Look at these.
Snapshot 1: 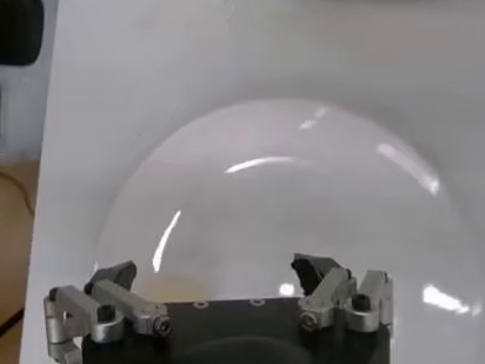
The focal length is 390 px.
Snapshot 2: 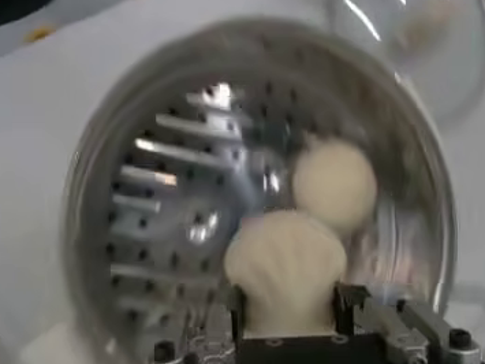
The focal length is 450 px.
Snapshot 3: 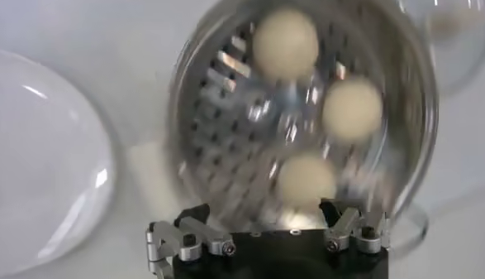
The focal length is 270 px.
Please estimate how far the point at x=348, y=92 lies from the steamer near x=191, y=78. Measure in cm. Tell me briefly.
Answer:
Straight line: 18.8 centimeters.
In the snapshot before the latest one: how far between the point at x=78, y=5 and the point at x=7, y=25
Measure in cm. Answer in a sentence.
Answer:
It comes to 14.6 centimeters.
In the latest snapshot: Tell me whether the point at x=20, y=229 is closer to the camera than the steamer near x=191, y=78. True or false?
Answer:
False
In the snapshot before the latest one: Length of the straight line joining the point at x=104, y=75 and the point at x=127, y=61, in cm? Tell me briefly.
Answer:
Approximately 3.0 centimeters.
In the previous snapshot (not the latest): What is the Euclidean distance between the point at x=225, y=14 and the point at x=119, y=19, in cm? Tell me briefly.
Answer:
Best guess: 12.6 centimeters.
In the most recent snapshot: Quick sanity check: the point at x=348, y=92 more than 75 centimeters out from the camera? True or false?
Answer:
False
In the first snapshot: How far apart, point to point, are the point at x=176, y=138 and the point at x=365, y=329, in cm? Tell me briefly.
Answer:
Somewhere around 21.9 centimeters.
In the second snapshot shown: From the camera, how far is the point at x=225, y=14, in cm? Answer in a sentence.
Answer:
That's 55.1 centimeters.
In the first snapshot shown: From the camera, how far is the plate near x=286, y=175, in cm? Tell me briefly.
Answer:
Around 35.2 centimeters.
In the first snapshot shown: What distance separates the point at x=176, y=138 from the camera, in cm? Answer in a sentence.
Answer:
The camera is 32.3 centimeters from the point at x=176, y=138.
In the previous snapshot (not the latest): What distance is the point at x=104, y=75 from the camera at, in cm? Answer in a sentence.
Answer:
It's about 50.2 centimeters away.
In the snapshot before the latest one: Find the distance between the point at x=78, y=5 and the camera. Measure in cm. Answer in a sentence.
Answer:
I'd estimate 97.7 centimeters.
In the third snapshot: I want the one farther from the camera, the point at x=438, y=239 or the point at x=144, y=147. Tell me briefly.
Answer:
Probably the point at x=438, y=239.
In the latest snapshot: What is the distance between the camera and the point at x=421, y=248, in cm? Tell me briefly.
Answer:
53.7 centimeters, roughly.
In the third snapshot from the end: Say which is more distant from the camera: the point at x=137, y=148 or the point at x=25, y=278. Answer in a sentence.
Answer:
The point at x=25, y=278 is further away.
